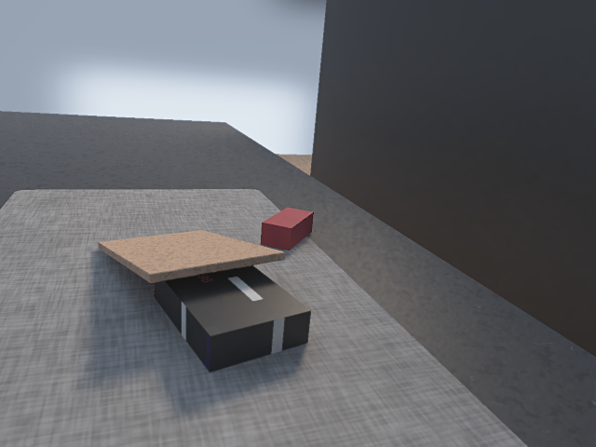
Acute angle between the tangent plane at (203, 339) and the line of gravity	0°
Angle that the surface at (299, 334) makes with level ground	90°
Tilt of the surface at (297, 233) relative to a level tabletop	90°
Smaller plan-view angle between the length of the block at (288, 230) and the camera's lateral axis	69°
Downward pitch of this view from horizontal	18°
